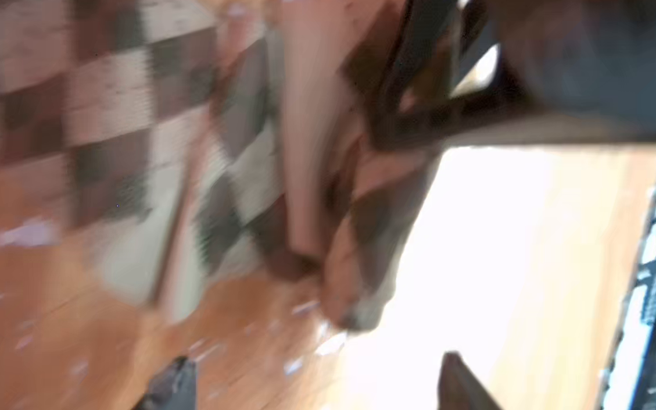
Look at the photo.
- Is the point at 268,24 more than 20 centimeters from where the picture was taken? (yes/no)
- no
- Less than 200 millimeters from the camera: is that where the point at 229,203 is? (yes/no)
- yes
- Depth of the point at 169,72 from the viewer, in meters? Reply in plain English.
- The z-distance from the camera to the point at 169,72 is 0.133 meters.
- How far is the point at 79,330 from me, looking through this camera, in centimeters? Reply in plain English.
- The distance from the camera to the point at 79,330 is 14.2 centimeters.
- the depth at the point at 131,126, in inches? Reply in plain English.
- The camera is separated from the point at 131,126 by 5.3 inches.
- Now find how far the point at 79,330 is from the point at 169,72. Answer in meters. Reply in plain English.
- The real-world distance between the point at 169,72 and the point at 79,330 is approximately 0.092 meters.
